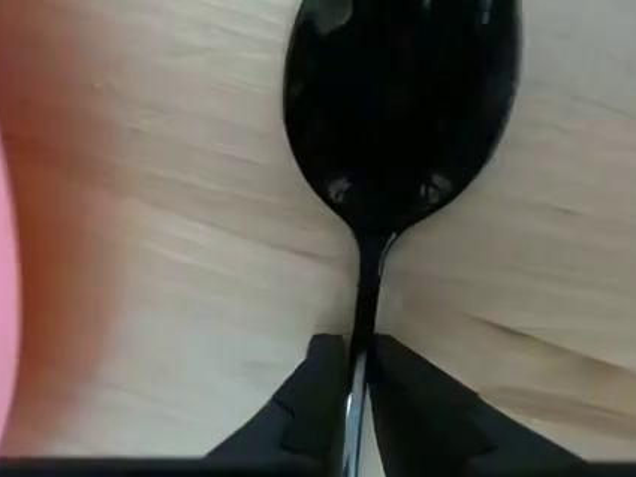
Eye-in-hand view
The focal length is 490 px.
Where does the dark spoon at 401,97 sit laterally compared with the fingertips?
0.4 cm to the right

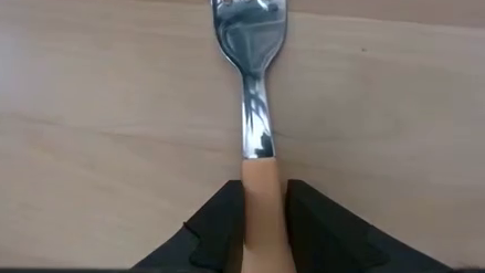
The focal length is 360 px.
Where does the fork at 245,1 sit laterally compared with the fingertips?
0.4 cm to the left

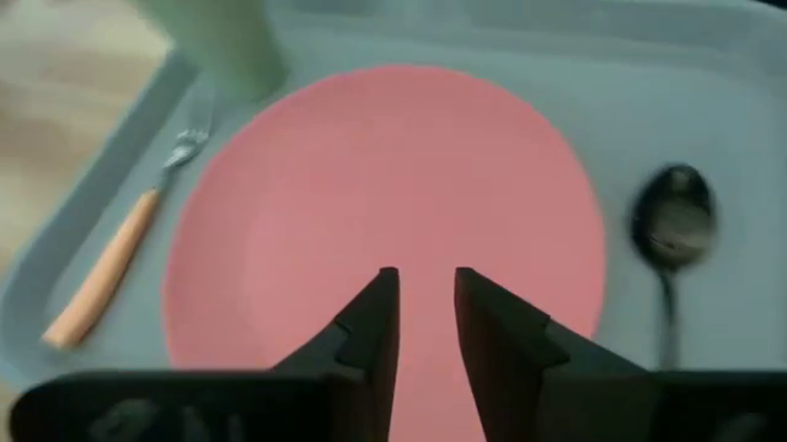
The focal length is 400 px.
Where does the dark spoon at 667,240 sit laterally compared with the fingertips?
12.2 cm to the right

